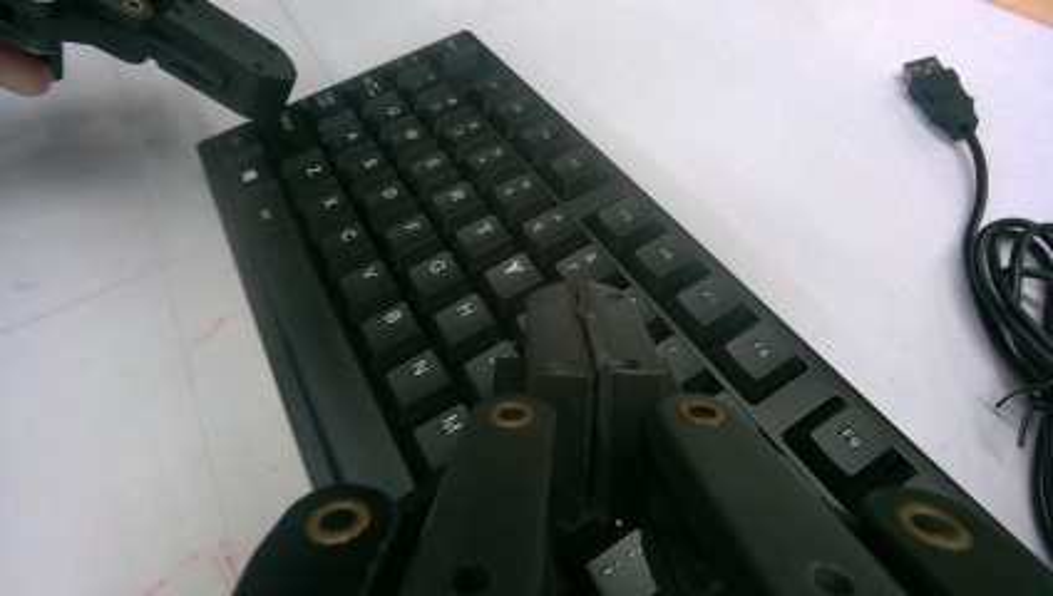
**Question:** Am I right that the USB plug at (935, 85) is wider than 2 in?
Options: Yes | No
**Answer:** No

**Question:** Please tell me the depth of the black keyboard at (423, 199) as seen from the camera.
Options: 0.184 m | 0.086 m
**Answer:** 0.184 m

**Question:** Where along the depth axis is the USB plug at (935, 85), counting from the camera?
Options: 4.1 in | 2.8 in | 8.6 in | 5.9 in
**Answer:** 8.6 in

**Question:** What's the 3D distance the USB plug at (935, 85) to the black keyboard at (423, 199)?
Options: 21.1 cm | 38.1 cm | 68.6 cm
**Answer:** 21.1 cm

